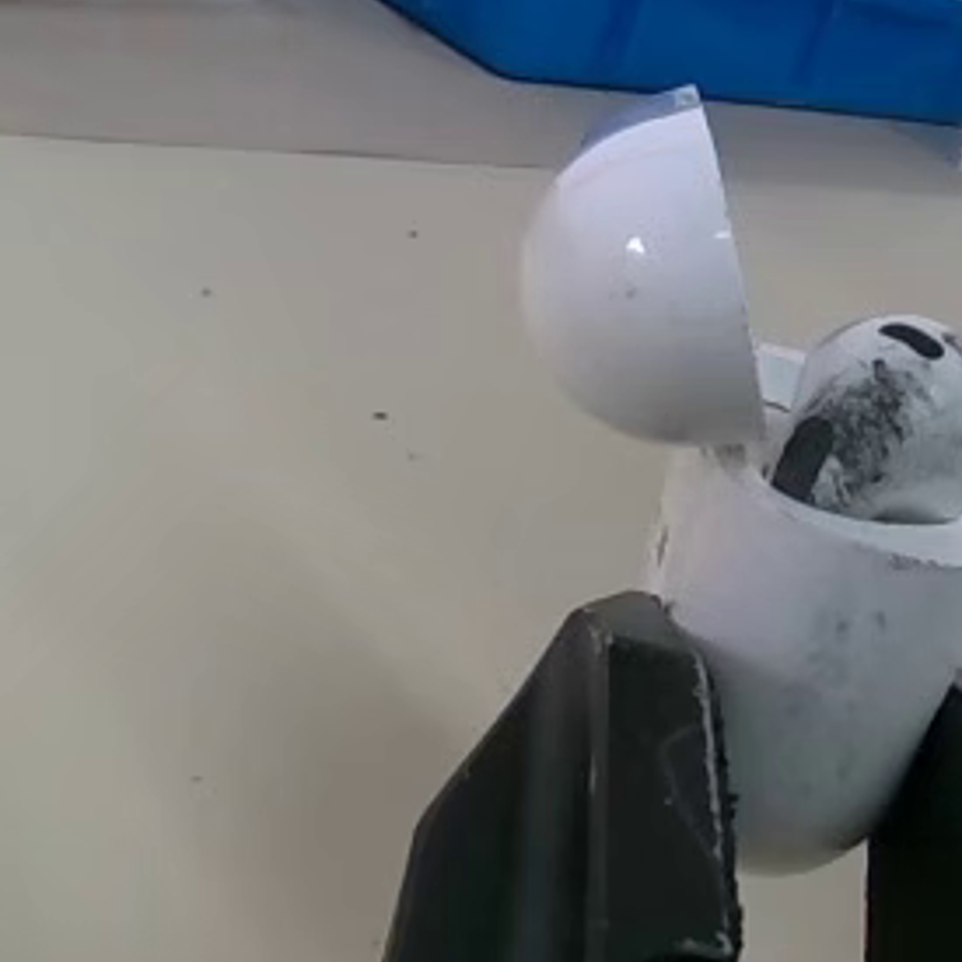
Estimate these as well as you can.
<question>From the viewpoint of someone standing in front of the camera but facing away from the lens, on which side, right or left, does the lid sit relative to the earbud seen at (x=893, y=418)?</question>
<answer>Left.</answer>
<question>If a spotlight sweeping sideways lit the lid first and then the earbud seen at (x=893, y=418), which way was it moving, left or right?</question>
<answer>Right.</answer>
